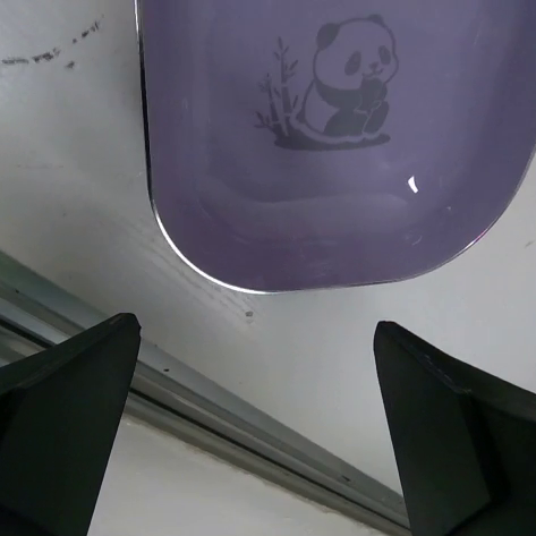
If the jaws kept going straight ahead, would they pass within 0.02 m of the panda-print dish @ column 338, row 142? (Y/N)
N
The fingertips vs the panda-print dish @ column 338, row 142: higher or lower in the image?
lower
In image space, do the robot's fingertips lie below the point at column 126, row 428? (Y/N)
N
